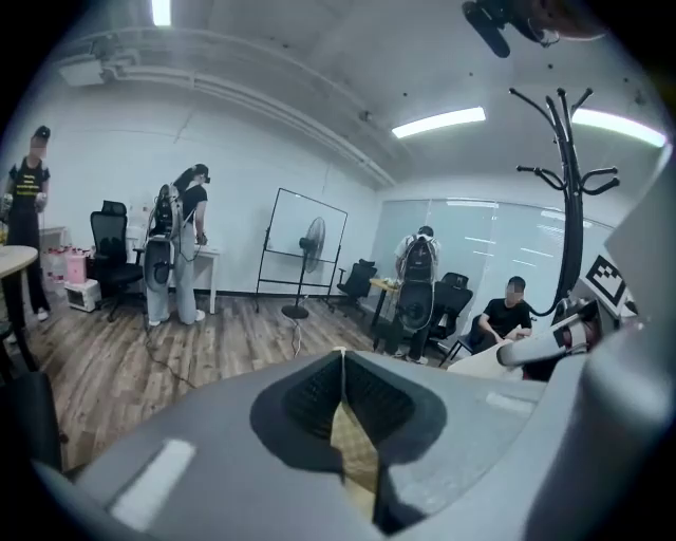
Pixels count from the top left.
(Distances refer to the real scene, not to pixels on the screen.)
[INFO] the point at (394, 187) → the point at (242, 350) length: 3.669m
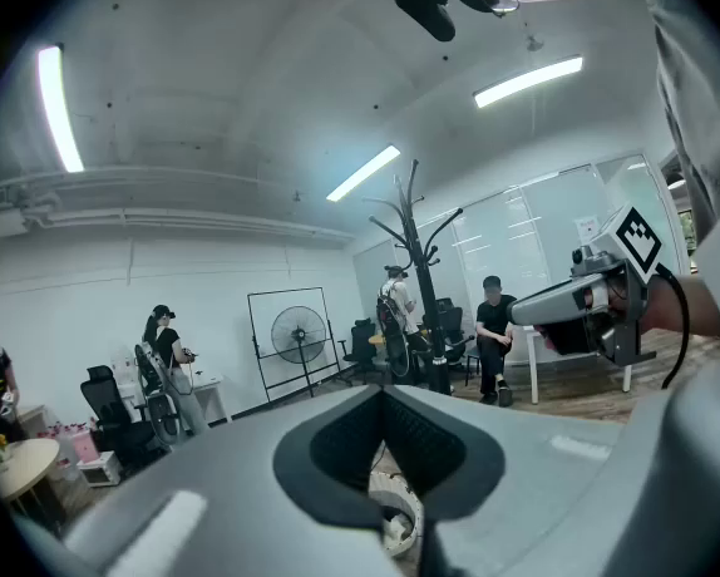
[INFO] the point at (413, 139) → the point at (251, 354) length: 4.045m
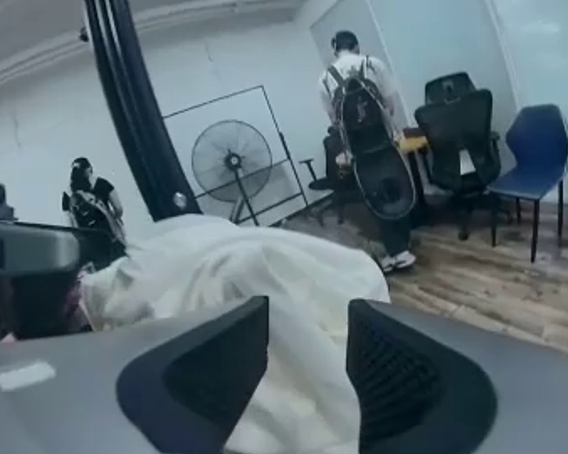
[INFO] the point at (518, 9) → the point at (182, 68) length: 3.231m
